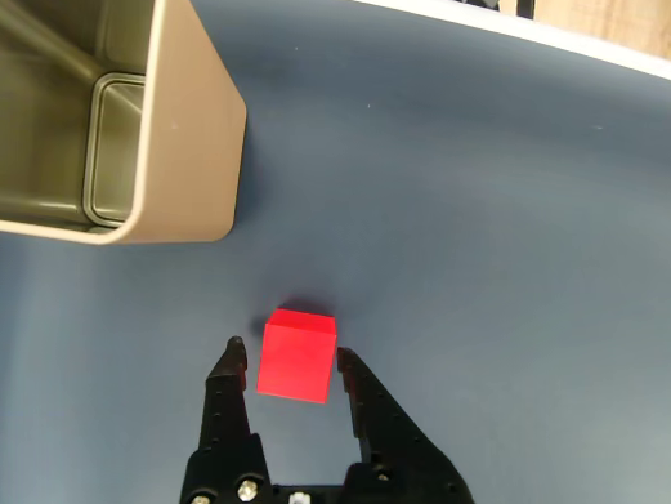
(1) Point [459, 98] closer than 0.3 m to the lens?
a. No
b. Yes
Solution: b
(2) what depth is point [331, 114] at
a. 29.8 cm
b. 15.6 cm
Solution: b
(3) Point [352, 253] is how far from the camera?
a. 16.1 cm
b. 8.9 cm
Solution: a
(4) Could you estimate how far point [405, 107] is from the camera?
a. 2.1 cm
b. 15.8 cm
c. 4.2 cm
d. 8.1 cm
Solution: b
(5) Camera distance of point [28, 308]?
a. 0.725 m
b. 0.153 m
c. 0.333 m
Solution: b
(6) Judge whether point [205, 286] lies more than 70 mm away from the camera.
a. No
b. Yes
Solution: b
